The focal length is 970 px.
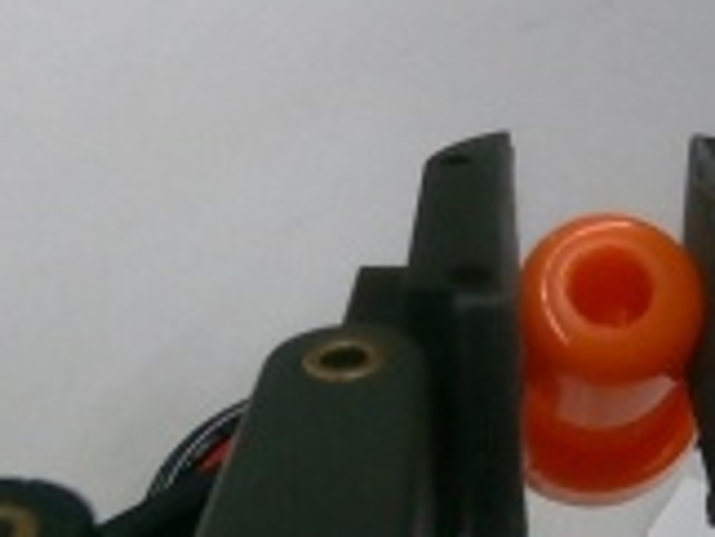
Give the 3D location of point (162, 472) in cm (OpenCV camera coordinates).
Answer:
(-3.7, 4.1, 19.9)

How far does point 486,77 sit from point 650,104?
0.056 meters

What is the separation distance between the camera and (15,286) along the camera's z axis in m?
0.246

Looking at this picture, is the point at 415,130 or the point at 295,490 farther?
the point at 415,130

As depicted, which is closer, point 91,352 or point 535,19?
point 91,352

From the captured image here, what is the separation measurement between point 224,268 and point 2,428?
2.50 inches

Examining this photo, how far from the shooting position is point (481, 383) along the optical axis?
78mm

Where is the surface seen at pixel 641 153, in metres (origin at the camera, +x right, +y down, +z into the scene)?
(0.089, -0.037, 0.295)

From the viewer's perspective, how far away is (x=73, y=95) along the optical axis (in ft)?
0.970

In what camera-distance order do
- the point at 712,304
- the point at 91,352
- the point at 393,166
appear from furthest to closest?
the point at 393,166 → the point at 91,352 → the point at 712,304

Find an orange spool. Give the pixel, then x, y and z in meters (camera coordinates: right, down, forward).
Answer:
(606, 352), at (0.025, 0.008, 0.093)

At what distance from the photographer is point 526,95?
1.019 feet

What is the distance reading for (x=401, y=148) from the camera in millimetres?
290

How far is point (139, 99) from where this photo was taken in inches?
11.65

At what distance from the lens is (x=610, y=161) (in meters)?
0.291

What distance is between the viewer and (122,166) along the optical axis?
0.277 meters

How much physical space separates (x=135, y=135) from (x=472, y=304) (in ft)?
0.733

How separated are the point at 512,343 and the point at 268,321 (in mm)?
167
